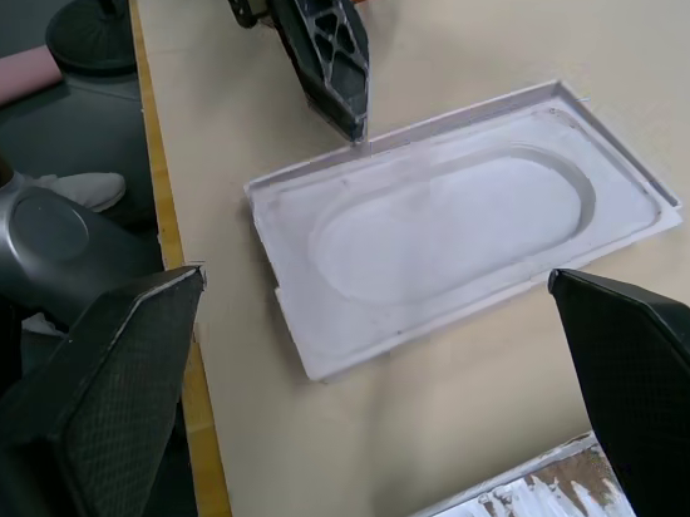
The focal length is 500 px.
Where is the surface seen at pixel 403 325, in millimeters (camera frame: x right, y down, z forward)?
(24, 28, 206)

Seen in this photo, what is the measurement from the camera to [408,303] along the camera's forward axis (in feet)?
0.690

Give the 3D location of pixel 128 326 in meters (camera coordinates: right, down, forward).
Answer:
(-0.029, 0.009, 0.067)

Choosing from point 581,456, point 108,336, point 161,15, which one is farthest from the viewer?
point 161,15

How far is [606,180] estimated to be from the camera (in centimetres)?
23.8

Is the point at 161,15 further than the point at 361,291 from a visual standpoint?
Yes

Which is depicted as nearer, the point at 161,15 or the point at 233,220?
the point at 233,220

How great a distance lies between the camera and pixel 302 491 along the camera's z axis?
18.0 cm

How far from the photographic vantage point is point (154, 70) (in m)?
0.303

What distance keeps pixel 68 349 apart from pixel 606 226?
8.85 inches

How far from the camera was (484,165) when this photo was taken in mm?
247

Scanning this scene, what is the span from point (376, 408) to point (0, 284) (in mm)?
287

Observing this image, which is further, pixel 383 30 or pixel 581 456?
pixel 383 30

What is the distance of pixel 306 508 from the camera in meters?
0.177

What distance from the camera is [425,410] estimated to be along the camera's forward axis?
19.1 centimetres

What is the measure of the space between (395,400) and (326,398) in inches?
1.06

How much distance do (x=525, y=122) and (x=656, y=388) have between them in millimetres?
217

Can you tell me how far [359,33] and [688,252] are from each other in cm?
17.1

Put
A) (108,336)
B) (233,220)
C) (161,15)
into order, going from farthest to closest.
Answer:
1. (161,15)
2. (233,220)
3. (108,336)

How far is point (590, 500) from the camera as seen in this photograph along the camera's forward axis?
167mm

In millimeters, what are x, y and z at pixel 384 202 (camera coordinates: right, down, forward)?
(19, -27, 237)

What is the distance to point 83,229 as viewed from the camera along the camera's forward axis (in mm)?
371

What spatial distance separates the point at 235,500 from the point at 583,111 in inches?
9.72
